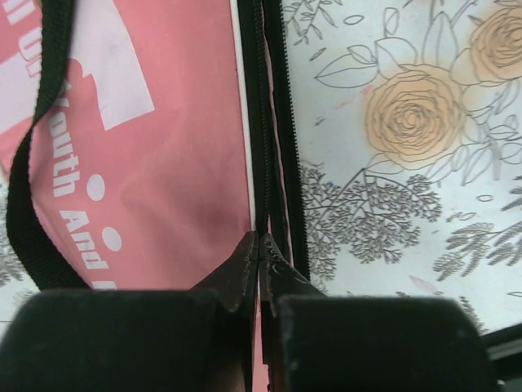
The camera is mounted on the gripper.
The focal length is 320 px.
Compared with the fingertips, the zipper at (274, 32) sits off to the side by 0.7 centimeters right.
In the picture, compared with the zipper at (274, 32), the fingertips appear lower.
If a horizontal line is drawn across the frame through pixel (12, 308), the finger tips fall above it.
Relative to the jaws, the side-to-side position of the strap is 11.4 centimeters left.
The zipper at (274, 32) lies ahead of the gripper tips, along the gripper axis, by 6.1 centimeters.
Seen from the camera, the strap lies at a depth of 17.3 centimeters.
